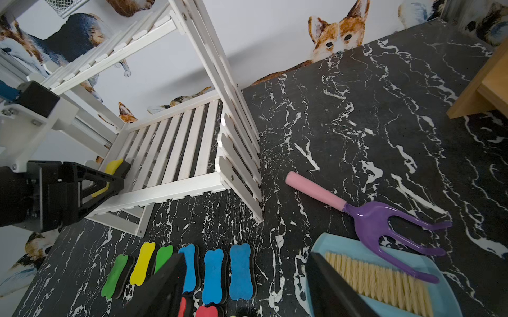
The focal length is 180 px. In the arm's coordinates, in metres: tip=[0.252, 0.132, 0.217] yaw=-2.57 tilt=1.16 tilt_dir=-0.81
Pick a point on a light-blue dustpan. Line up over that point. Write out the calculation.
Light-blue dustpan: pixel (334, 243)
Where the gripper would land: (308, 292)
Error right in the image ~ 0.048 m
Error up in the image ~ 0.055 m
Image right, in the arm's axes = (cos(yaw), sin(yaw)) = (cos(-2.57), sin(-2.57)) = (-0.841, -0.541)
Image up, in the arm's axes = (-sin(yaw), cos(yaw)) = (0.541, -0.841)
Move = error right * image right + error up * image up = 0.048 * (-0.841, -0.541) + 0.055 * (0.541, -0.841) = (-0.011, -0.072) m
Goal = tip + move = (0.252, 0.132) + (-0.011, -0.072) = (0.241, 0.060) m
Distance to move = sqrt((-0.011)**2 + (-0.072)**2) = 0.073 m
Already lined up (within 0.02 m)? 0.073 >= 0.02, so no
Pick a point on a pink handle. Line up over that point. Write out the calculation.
Pink handle: pixel (295, 180)
Where the gripper would land: (308, 292)
Error right in the image ~ 0.011 m (as if seen from straight overhead; perspective puts the point's pixel left of the landing spot)
Error up in the image ~ 0.154 m
Image right, in the arm's axes = (cos(yaw), sin(yaw)) = (cos(-2.57), sin(-2.57)) = (-0.841, -0.541)
Image up, in the arm's axes = (-sin(yaw), cos(yaw)) = (0.541, -0.841)
Move = error right * image right + error up * image up = 0.011 * (-0.841, -0.541) + 0.154 * (0.541, -0.841) = (0.074, -0.135) m
Goal = tip + move = (0.252, 0.132) + (0.074, -0.135) = (0.326, -0.003) m
Distance to move = sqrt(0.074**2 + (-0.135)**2) = 0.154 m
Already lined up (within 0.02 m)? 0.154 >= 0.02, so no
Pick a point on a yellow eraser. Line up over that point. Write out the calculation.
Yellow eraser: pixel (138, 275)
Where the gripper would land: (308, 292)
Error right in the image ~ -0.312 m
Error up in the image ~ 0.028 m
Image right, in the arm's axes = (cos(yaw), sin(yaw)) = (cos(-2.57), sin(-2.57)) = (-0.841, -0.541)
Image up, in the arm's axes = (-sin(yaw), cos(yaw)) = (0.541, -0.841)
Move = error right * image right + error up * image up = -0.312 * (-0.841, -0.541) + 0.028 * (0.541, -0.841) = (0.278, 0.145) m
Goal = tip + move = (0.252, 0.132) + (0.278, 0.145) = (0.530, 0.277) m
Distance to move = sqrt(0.278**2 + 0.145**2) = 0.314 m
Already lined up (within 0.02 m)? 0.314 >= 0.02, so no
